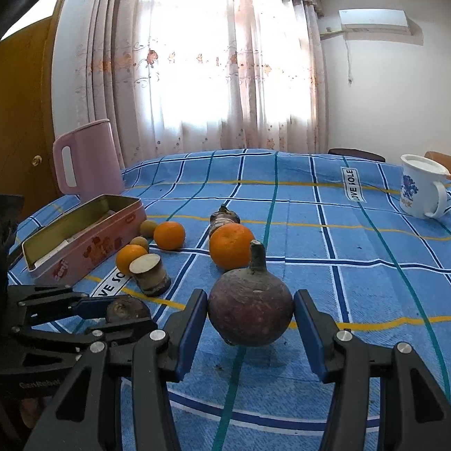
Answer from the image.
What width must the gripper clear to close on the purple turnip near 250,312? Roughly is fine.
~0.05 metres
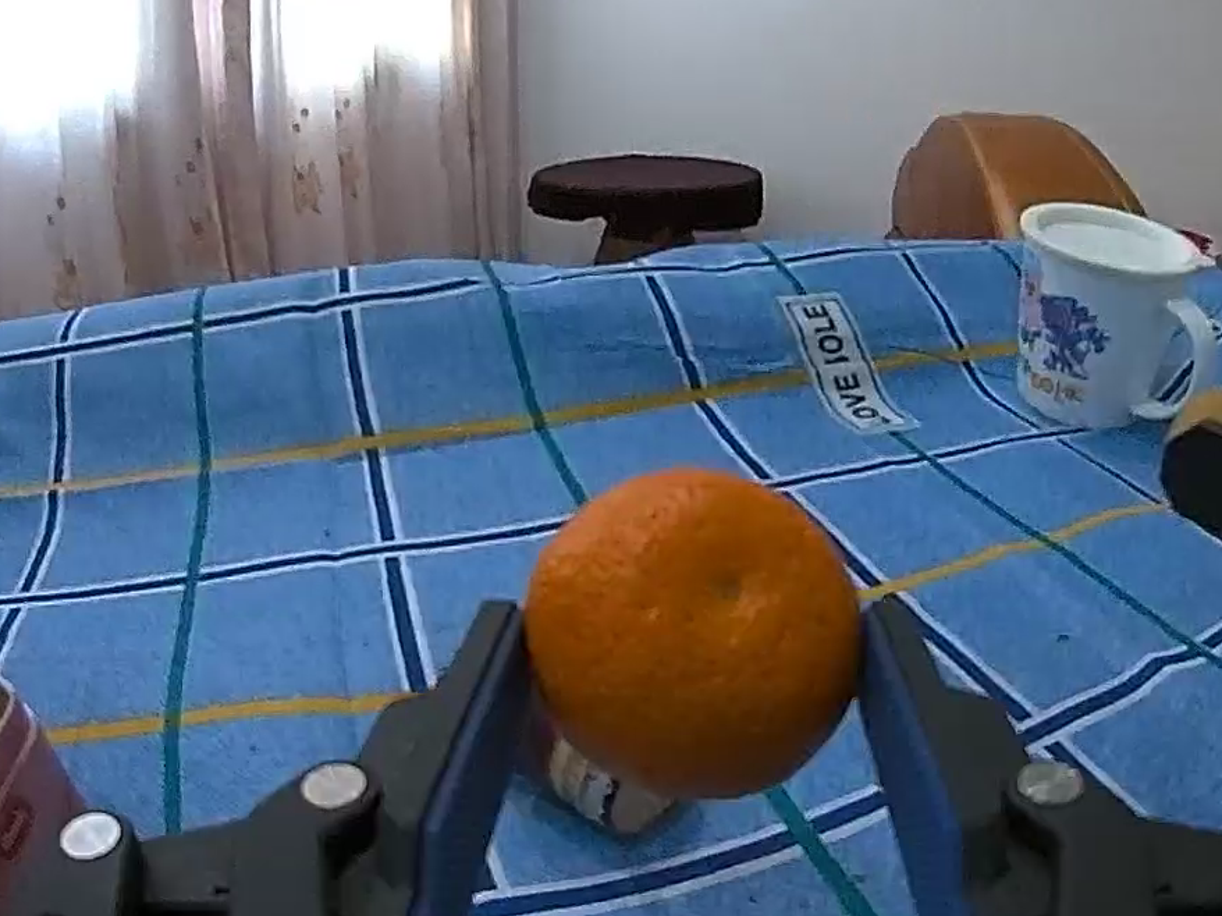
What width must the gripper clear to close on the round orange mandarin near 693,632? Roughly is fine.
~0.04 metres
